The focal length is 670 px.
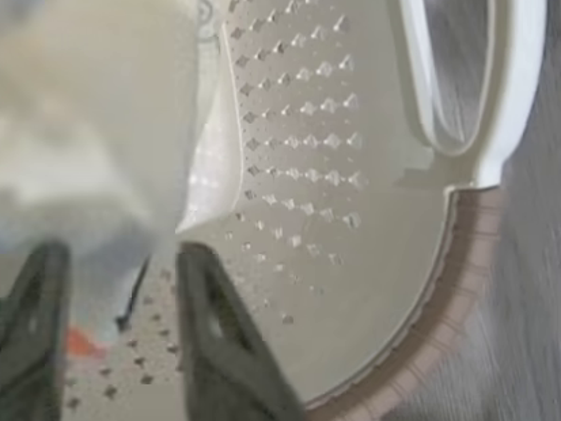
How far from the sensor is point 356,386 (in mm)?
179

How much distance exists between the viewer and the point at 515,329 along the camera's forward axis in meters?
0.381

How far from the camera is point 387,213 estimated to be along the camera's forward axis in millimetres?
197

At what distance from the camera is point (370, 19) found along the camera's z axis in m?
0.194

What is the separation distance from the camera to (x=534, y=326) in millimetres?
384

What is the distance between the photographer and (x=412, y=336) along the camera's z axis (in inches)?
7.10

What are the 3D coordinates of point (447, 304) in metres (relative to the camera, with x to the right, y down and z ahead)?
(0.040, 0.023, 0.179)

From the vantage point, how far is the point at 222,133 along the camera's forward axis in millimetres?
285

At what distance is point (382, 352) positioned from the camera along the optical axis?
7.17 inches

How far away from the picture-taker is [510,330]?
1.246 ft
